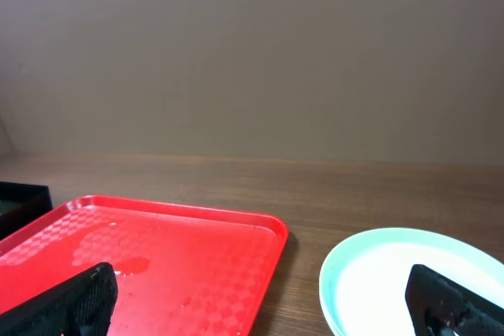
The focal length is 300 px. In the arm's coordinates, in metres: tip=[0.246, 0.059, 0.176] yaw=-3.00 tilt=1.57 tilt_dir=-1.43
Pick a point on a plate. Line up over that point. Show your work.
Plate: at (376, 280)
Spot straight below the gripper: below the image
Offset right in the image ≈ 0.104 m
Offset up in the image ≈ 0.168 m
Image right, in the arm's axes = (cos(yaw), sin(yaw)) = (cos(-3.00), sin(-3.00)) = (-0.990, -0.141)
Image up, in the arm's axes = (-sin(yaw), cos(yaw)) = (0.141, -0.990)
Move = offset right × image right + offset up × image up = 0.104 × (-0.990, -0.141) + 0.168 × (0.141, -0.990) = (-0.079, -0.181) m
New position = tip + move = (0.246, 0.059) + (-0.079, -0.181) = (0.167, -0.122) m
Length of the move = √((-0.079)² + (-0.181)²) = 0.197 m
Lined up to begin with (within 0.02 m)? 0.197 ≥ 0.02, so no
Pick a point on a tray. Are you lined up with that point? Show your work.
Tray: at (172, 252)
Spot straight below the gripper: below the image
Offset right in the image ≈ -0.136 m
Offset up in the image ≈ 0.242 m
Image right, in the arm's axes = (cos(yaw), sin(yaw)) = (cos(-3.00), sin(-3.00)) = (-0.990, -0.141)
Image up, in the arm's axes = (-sin(yaw), cos(yaw)) = (0.141, -0.990)
Move = offset right × image right + offset up × image up = -0.136 × (-0.990, -0.141) + 0.242 × (0.141, -0.990) = (0.169, -0.220) m
New position = tip + move = (0.246, 0.059) + (0.169, -0.220) = (0.415, -0.161) m
Length of the move = √(0.169² + (-0.220)²) = 0.277 m
Lined up (within 0.02 m)? 0.277 ≥ 0.02, so no
